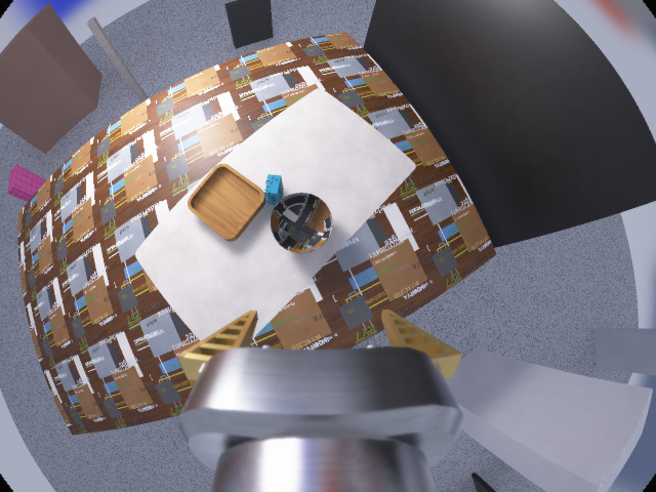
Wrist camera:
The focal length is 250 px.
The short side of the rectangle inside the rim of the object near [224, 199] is 0.106 m.
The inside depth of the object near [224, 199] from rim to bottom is 0.015 m.
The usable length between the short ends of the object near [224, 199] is 0.120 m.
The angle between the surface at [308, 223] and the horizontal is 1 degree.
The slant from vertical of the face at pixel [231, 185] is 90 degrees.
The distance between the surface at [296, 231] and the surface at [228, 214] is 0.141 m.
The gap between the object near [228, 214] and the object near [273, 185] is 0.006 m.
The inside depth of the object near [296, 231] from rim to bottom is 0.047 m.
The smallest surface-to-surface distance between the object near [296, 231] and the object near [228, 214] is 0.036 m.
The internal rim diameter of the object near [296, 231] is 0.107 m.
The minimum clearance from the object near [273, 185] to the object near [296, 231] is 0.007 m.
